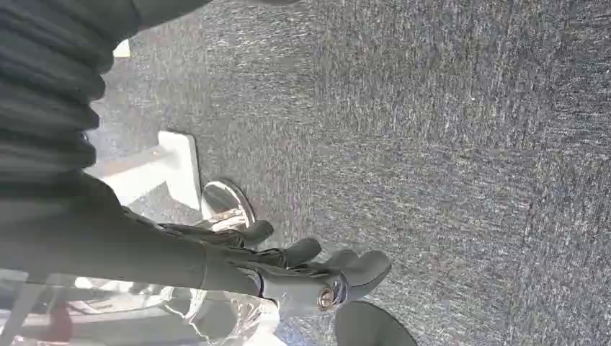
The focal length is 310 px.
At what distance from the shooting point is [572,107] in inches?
15.37

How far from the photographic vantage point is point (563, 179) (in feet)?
1.352

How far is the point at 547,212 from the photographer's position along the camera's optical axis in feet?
1.414

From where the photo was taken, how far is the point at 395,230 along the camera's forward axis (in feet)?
1.944

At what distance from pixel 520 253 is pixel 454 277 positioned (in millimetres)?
117

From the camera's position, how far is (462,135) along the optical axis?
0.478 metres

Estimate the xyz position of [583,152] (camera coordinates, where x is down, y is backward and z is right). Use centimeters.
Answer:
(-2.9, -39.3, 35.4)

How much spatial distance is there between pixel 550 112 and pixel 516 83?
0.186ft

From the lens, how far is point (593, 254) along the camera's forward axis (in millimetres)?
411

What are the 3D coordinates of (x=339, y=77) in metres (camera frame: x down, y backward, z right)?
(-0.185, -0.590, 0.062)

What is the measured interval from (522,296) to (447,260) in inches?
4.51

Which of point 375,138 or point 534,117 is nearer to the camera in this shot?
point 534,117

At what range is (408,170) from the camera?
0.547 m

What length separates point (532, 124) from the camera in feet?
1.376

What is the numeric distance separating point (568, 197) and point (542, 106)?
0.127 m

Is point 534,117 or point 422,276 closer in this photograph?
point 534,117

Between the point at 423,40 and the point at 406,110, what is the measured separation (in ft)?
0.360

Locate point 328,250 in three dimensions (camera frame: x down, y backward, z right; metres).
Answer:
(0.173, -0.715, 0.051)

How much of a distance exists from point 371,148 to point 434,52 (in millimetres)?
190

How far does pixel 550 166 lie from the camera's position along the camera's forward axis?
418mm
